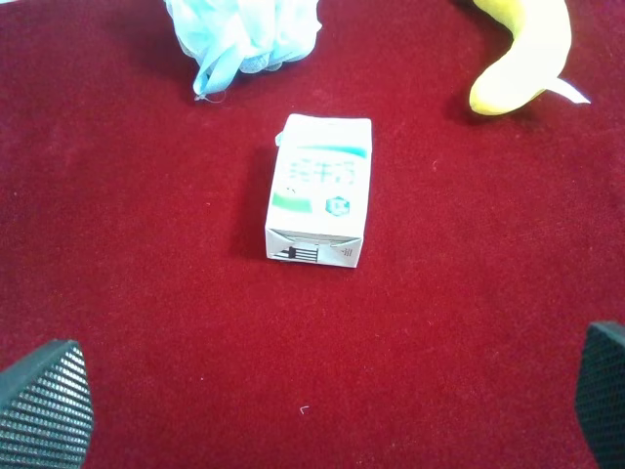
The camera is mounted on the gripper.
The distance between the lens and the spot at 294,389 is 0.360 m.
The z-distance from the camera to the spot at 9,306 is 0.389 m.
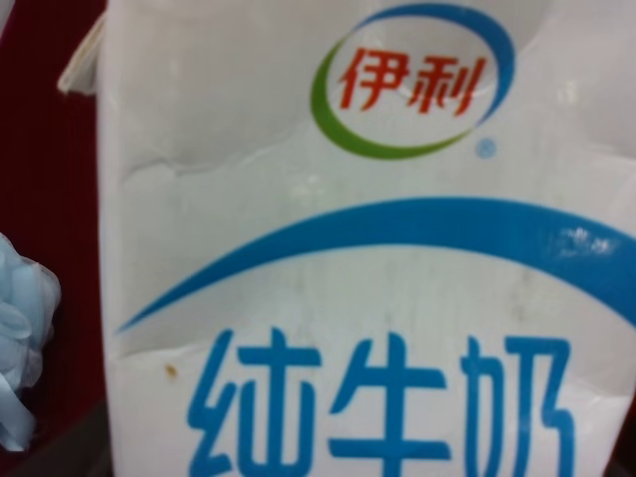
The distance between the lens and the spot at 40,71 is 0.463 m.
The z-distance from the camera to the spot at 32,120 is 0.455 m.
